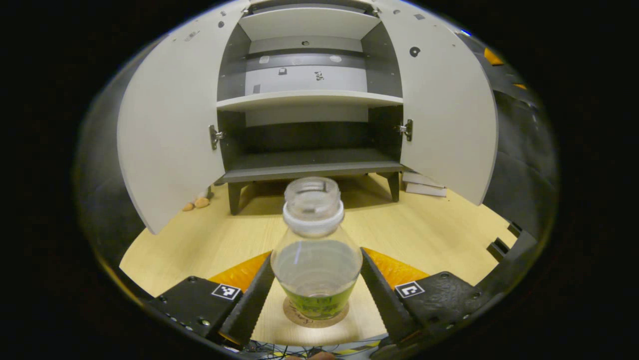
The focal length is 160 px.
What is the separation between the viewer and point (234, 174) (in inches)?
13.07

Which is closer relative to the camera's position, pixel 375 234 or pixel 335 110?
pixel 375 234

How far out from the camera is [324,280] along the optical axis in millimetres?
90

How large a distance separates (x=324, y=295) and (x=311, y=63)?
71.7 centimetres

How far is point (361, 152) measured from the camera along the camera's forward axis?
0.48 metres

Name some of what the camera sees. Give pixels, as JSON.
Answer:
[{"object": "cabinet", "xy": [309, 100]}, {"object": "round cork coaster", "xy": [299, 320]}, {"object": "clear bottle", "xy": [315, 270]}]

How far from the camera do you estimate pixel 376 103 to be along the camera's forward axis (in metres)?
0.36

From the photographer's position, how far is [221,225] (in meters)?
0.35

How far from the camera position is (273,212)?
41.9 cm

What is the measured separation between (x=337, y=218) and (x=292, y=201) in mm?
28

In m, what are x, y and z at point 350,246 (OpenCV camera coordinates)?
(0.022, 0.051, 0.102)

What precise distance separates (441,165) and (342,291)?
11.21 inches

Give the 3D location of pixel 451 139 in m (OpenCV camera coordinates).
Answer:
(0.232, -0.085, 0.199)

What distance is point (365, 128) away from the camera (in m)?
0.55

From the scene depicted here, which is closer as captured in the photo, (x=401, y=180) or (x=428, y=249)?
(x=428, y=249)

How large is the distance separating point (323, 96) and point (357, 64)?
1.353ft

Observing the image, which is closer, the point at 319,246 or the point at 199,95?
the point at 319,246

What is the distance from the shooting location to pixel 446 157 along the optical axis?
21.9cm
